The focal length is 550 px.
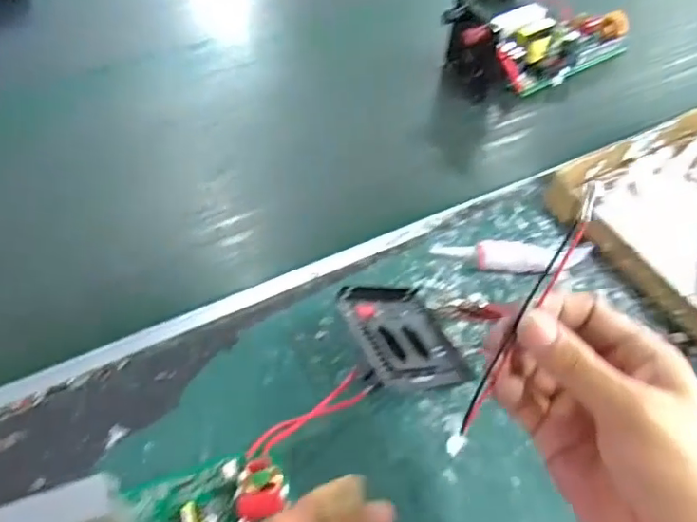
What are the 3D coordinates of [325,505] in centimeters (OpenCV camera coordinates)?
(-1.1, 11.2, 25.1)

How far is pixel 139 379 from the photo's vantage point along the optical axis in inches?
16.74

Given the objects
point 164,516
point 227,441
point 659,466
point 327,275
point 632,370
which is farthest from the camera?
point 327,275

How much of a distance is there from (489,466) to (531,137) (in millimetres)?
521

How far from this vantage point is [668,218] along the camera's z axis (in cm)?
52.3

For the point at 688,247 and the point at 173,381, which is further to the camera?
the point at 688,247

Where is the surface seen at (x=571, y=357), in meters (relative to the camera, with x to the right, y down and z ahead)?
(0.095, 0.041, 0.234)

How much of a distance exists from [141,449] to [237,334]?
0.11 metres

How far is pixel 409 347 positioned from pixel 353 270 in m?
0.11

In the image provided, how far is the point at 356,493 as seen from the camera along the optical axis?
0.26 meters

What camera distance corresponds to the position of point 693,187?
544 mm

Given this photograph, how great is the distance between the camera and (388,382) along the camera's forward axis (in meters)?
0.36

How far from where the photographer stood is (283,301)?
18.23 inches

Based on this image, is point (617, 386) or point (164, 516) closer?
point (617, 386)

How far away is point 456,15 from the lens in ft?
2.07

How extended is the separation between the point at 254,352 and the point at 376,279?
0.394 ft

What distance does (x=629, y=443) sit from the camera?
0.720 feet

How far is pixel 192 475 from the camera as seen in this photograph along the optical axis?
374 millimetres

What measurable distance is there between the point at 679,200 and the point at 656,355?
359mm

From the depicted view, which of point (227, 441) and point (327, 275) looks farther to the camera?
point (327, 275)

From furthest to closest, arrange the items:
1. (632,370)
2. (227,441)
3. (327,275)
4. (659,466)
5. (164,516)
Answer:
1. (327,275)
2. (227,441)
3. (164,516)
4. (632,370)
5. (659,466)

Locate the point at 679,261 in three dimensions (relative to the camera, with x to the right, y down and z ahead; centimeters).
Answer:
(29.9, 0.0, 49.4)

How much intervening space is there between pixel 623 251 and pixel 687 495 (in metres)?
0.30
